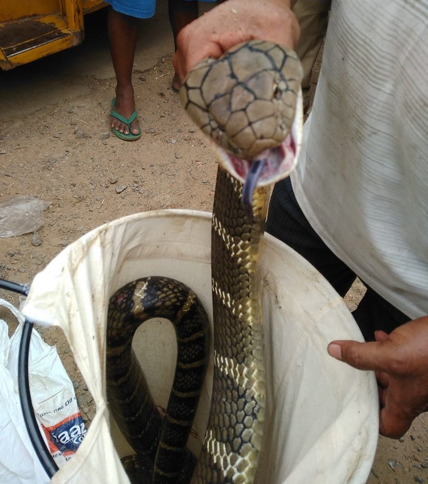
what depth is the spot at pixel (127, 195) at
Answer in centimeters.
252.7
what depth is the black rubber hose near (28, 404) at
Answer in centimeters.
133.3
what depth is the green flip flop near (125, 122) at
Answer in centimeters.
274.3
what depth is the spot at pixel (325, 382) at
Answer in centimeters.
144.8
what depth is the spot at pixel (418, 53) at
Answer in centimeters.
132.3
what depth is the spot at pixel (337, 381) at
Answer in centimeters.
142.4
